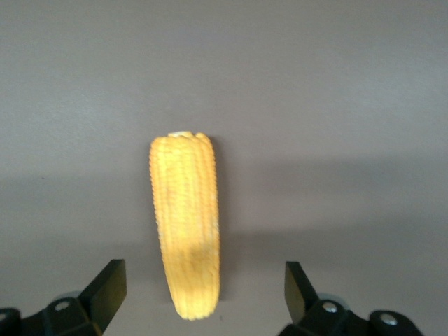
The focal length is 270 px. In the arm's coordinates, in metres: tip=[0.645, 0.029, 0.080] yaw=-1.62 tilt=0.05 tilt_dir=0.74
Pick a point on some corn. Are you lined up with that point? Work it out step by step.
Corn: at (185, 224)
Spot straight below the gripper: (214, 239)
Error right in the image ≈ -0.020 m
Error up in the image ≈ 0.015 m
Image right, in the arm's axes = (cos(yaw), sin(yaw)) = (cos(-1.62), sin(-1.62)) = (-0.049, -0.999)
Image up, in the arm's axes = (-sin(yaw), cos(yaw)) = (0.999, -0.049)
Move = error right × image right + error up × image up = -0.020 × (-0.049, -0.999) + 0.015 × (0.999, -0.049) = (0.016, 0.019) m
Target = tip + move = (0.645, 0.029) + (0.016, 0.019) = (0.661, 0.048) m
Length of the move = √(0.016² + 0.019²) = 0.025 m
Lined up (within 0.02 m)? 0.025 ≥ 0.02, so no
